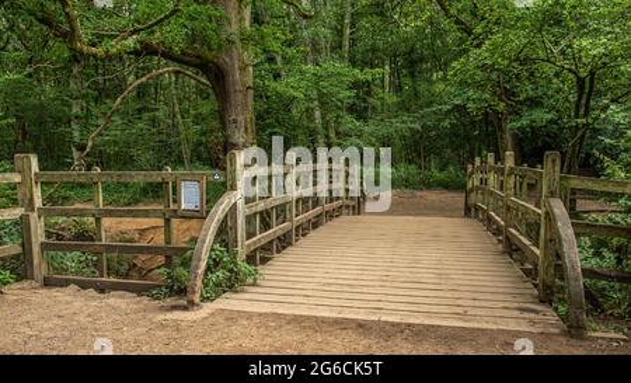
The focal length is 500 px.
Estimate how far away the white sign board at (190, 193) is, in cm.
591.0
